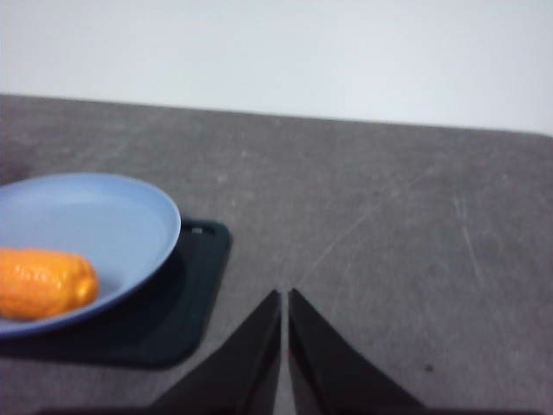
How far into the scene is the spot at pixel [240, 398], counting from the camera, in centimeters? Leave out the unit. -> 6.8
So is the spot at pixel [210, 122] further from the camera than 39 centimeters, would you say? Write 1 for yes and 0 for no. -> 1
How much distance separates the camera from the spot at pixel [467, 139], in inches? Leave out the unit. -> 25.3
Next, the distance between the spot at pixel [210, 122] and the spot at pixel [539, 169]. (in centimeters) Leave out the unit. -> 49.8
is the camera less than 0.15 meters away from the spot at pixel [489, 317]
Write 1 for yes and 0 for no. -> 0
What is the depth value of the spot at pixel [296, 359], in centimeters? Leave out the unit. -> 9.9
